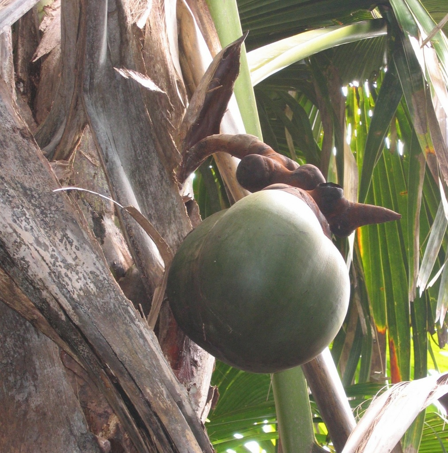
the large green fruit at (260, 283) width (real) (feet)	0.9
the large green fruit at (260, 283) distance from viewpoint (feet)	4.0
